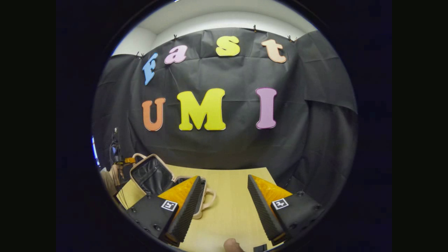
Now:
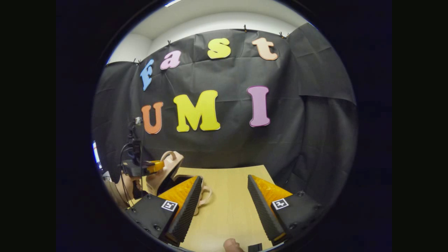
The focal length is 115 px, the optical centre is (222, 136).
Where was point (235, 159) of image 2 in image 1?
[238, 161]
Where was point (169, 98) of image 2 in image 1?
[173, 94]
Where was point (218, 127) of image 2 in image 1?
[223, 127]
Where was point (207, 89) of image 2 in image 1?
[213, 87]
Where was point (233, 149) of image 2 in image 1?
[237, 150]
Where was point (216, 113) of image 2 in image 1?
[222, 113]
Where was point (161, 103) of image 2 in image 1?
[163, 99]
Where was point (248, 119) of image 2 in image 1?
[255, 121]
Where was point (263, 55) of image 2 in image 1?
[272, 57]
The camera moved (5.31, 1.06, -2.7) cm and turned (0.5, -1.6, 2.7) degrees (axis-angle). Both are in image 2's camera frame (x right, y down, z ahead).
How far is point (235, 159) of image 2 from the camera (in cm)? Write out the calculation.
Match in image 1: (238, 161)
Lens distortion: small
Corrected for the turn = (238, 161) rotated by (-0.5, 1.6, -2.7) degrees = (243, 161)
Parallax in x = 243 - 235 = 8 px, too small to triangulate
Estimated depth ~ 88.6 cm
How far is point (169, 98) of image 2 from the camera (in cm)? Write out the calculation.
Match in image 1: (173, 94)
Lens distortion: too large to triangulate
Estimated depth ~ 78.7 cm
